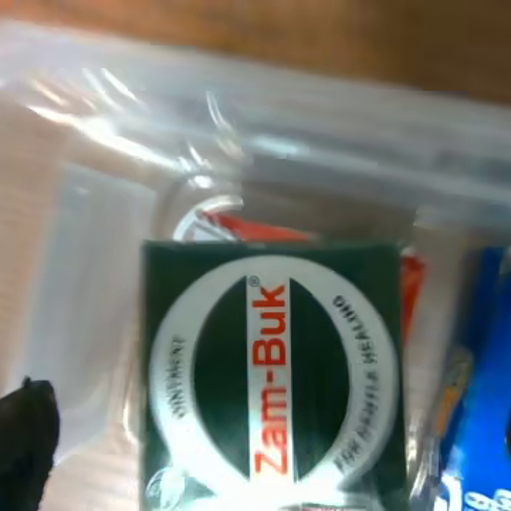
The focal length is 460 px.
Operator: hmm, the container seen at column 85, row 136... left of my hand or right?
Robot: Left
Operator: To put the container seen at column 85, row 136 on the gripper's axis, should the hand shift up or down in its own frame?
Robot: Up
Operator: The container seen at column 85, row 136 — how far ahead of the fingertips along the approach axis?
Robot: 113 millimeters
